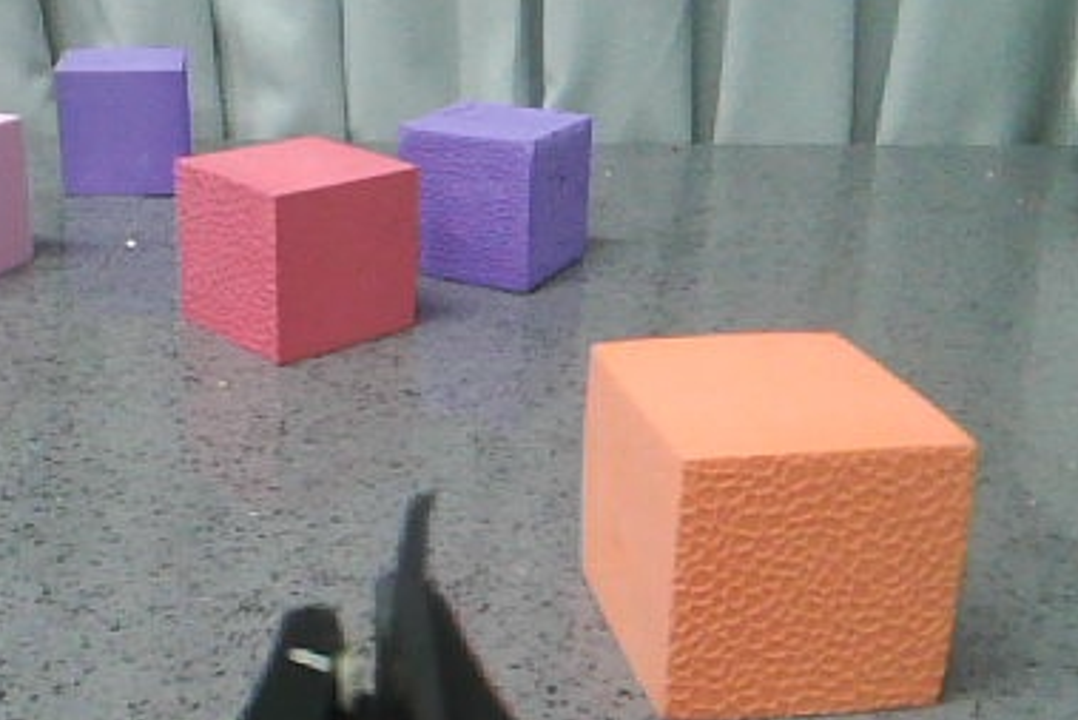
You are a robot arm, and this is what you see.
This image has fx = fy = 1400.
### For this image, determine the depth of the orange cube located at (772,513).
It's about 0.268 meters away.

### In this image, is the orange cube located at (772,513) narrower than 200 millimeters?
yes

